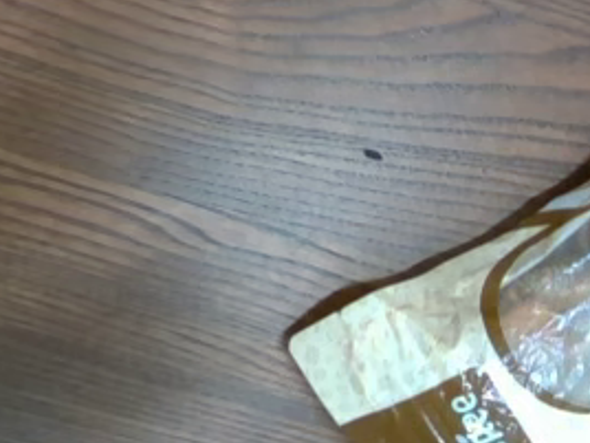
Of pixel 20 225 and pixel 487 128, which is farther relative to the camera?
pixel 487 128

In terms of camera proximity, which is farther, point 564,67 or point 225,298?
point 564,67

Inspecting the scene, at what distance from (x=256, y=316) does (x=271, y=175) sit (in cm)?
6.3

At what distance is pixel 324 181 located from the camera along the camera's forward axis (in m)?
0.324

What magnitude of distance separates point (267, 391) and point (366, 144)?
4.69 inches

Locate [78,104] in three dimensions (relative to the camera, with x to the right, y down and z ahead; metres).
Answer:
(-0.093, -0.050, 0.299)

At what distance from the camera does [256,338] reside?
0.318 m

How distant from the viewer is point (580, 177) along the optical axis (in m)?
0.353

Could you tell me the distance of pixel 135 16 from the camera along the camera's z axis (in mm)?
304

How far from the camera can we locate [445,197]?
1.108 ft

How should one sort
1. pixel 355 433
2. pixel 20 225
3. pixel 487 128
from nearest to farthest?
1. pixel 20 225
2. pixel 355 433
3. pixel 487 128

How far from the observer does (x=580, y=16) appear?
352mm

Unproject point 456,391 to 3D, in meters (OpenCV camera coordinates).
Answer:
(0.064, 0.068, 0.293)

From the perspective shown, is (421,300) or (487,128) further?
(487,128)

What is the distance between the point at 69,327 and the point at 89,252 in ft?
0.111

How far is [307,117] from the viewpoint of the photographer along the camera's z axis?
322mm

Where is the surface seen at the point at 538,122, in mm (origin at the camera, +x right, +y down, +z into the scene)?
(110, -45, 348)

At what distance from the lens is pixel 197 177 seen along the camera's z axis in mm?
311

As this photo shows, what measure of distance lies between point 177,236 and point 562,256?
0.161 metres

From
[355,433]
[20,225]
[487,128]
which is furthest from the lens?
[487,128]

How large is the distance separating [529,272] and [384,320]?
6.2cm

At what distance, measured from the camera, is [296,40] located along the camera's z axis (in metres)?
0.320

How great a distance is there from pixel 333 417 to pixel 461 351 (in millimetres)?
64
